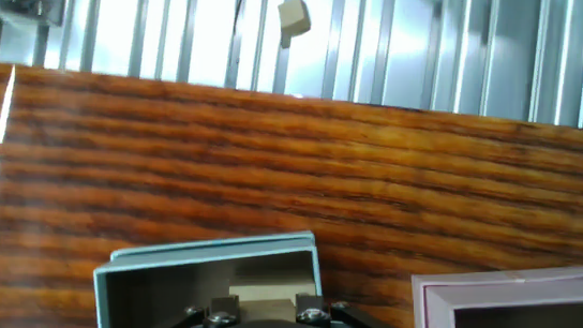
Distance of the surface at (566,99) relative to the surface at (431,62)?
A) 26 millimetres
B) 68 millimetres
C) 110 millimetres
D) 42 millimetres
C
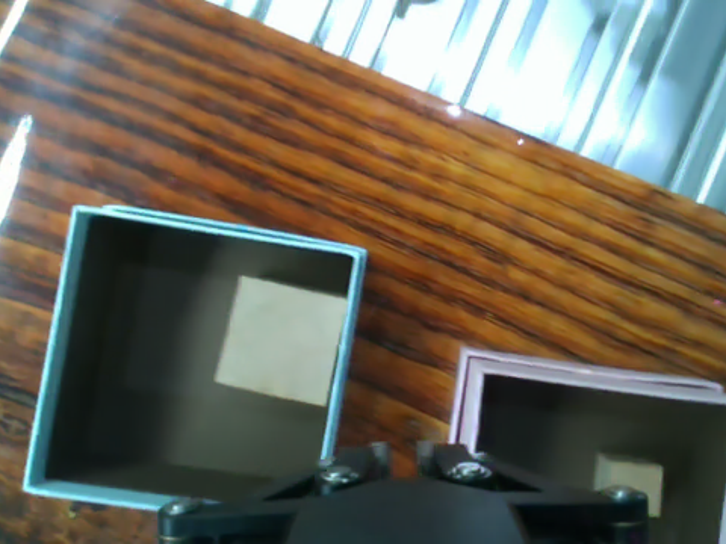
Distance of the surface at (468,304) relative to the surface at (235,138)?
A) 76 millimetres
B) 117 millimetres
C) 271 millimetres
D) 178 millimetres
D
